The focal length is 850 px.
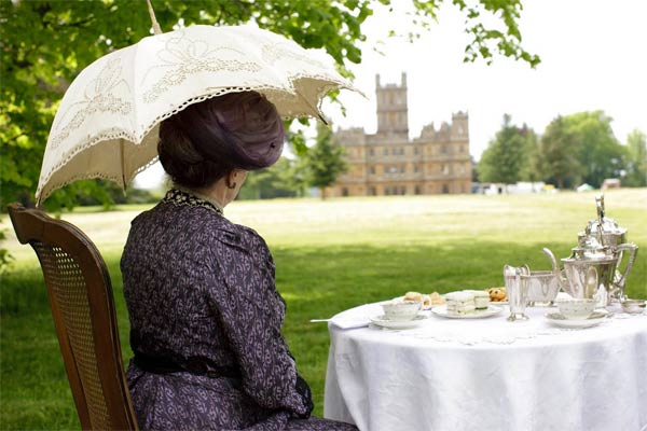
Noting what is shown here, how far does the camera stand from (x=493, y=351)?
7.34 ft

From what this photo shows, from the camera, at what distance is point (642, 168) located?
69.3 m

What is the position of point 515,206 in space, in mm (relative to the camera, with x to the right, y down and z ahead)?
(11334, -540, 50125)

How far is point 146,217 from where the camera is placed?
2.18 meters

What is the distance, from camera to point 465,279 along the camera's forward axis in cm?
1318

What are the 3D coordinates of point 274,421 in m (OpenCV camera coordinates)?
(-0.12, 0.51, 2.09)

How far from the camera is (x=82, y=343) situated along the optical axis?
2.03m

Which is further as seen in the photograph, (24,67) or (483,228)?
(483,228)

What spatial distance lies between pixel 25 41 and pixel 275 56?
18.6 ft

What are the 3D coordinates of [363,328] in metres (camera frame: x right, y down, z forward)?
(0.12, 0.34, 2.58)

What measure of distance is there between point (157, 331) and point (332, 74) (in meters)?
0.82

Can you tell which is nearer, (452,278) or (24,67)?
(24,67)

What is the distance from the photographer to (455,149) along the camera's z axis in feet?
249

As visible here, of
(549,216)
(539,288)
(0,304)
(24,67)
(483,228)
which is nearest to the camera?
(539,288)

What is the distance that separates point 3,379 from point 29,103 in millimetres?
2432

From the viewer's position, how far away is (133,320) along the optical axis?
85.8 inches

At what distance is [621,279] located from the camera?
9.28ft

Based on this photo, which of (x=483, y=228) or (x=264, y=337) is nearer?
(x=264, y=337)

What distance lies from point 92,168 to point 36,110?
5323 mm

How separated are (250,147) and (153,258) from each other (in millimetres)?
363

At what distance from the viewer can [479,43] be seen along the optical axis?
27.9 ft

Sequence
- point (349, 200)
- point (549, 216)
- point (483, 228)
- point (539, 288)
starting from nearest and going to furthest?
point (539, 288) < point (483, 228) < point (549, 216) < point (349, 200)

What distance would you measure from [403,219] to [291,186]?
33.9 m
